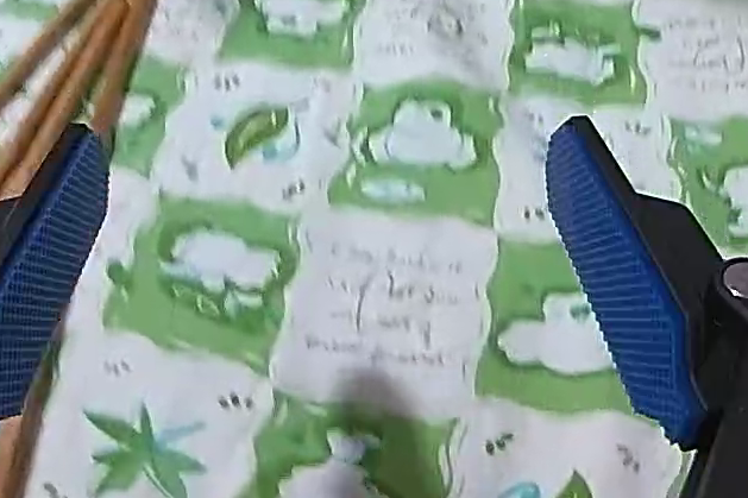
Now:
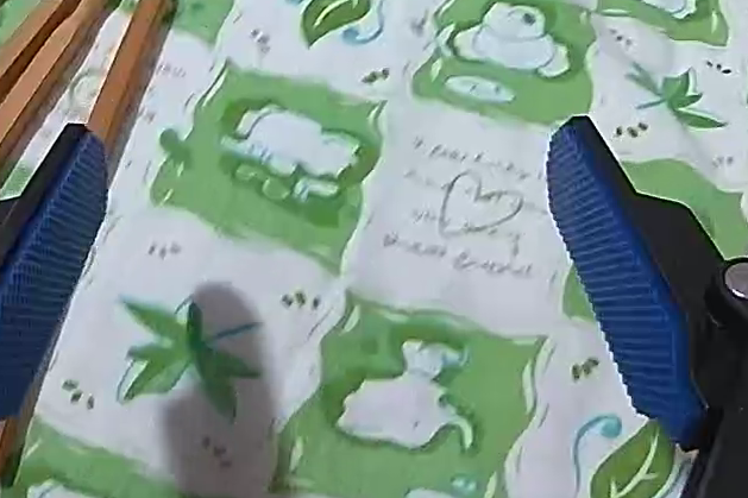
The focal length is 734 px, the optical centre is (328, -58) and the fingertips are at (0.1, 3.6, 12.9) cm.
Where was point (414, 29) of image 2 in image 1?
[328, 138]
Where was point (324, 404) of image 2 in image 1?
[261, 490]
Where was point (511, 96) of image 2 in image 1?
[421, 193]
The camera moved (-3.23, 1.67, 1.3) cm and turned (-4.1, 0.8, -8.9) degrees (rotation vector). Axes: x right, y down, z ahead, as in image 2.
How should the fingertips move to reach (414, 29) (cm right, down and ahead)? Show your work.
Same point in image 1: (328, 138)
Lens distortion: small
Corrected for the turn = (328, 138) rotated by (4.1, -0.8, 8.9) degrees = (292, 80)
Disparity in x = 292 − 414 = -122 px
Pixels from centre = 292 − 328 = -36 px
Depth = (focal length × move right − pixels from centre × move ahead) ÷ disparity = (734 × (-3.23) − (-36) × 1.3) ÷ (-122) = (-2370.82 − (-46.8)) ÷ (-122) = -2324.02 ÷ (-122) = 19.0 cm
Right of the camera = (x − centre x) × depth ÷ focal length = (414 − 328) × 19.0 ÷ 734 = 2.2 cm
Down from the camera = (y − centre y) × depth ÷ focal length = (29 − (-58)) × 19.0 ÷ 734 = 2.3 cm
From the fingertips = (right, down, depth) − fingertips = (2.2, 2.3, 19.0) − (0.1, 3.6, 12.9) = (2.1, -1.3, 6.1) cm
If I closed now, would that point be between the fingertips? no
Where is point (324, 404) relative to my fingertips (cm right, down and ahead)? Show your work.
Same point in image 1: (261, 490)
Lens distortion: too large to triangulate
Estimated depth ≈ 11.7 cm
Right of the camera ≈ -0.1 cm
Down from the camera ≈ 8.6 cm
From the fingertips = (right, down, depth) − fingertips = (-0.1, 8.6, 11.7) − (0.1, 3.6, 12.9) = (-0.2, 5.0, -1.2) cm
If I closed now, would that point be between the fingertips? no
